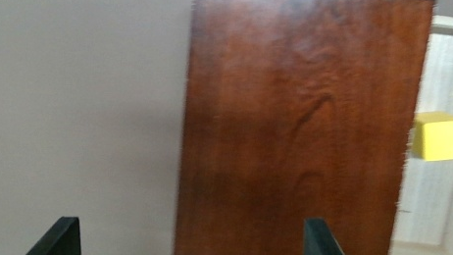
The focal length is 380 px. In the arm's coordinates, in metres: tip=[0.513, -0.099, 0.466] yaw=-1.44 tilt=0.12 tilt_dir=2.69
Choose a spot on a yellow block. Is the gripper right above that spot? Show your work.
Yellow block: pixel (439, 130)
Where the gripper would land: (222, 99)
Error right in the picture ≈ 0.261 m
Error up in the picture ≈ -0.051 m
Picture right, in the arm's axes = (cos(yaw), sin(yaw)) = (cos(-1.44), sin(-1.44)) = (0.130, -0.991)
Picture up, in the arm's axes = (-sin(yaw), cos(yaw)) = (0.991, 0.130)
Move = error right × picture right + error up × picture up = 0.261 × (0.130, -0.991) + (-0.051) × (0.991, 0.130) = (-0.017, -0.265) m
Target = tip + move = (0.513, -0.099) + (-0.017, -0.265) = (0.496, -0.364) m
Distance to move = √((-0.017)² + (-0.265)²) = 0.266 m
Lined up (within 0.02 m)? 0.266 ≥ 0.02, so no
